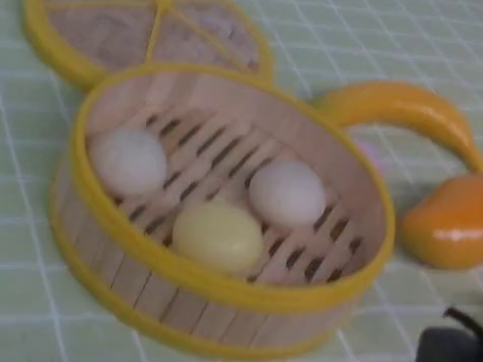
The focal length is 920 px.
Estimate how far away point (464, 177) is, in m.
0.70
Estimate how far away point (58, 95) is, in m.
0.69
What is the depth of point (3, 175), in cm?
60.9
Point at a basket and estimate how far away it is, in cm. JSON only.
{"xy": [229, 124], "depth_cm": 68.0}
